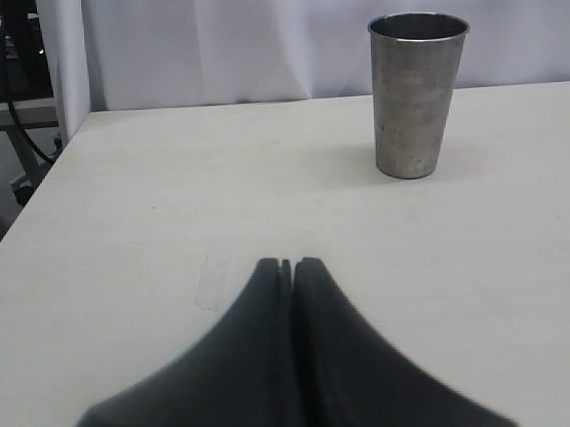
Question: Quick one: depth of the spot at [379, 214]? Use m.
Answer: 0.453 m

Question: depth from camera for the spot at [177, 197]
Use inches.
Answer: 19.6 in

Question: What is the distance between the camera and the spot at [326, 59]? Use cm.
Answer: 65.5 cm

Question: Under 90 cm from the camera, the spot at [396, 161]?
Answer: yes

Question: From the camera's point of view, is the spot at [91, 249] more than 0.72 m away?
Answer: no

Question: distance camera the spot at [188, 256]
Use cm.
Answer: 42.3 cm

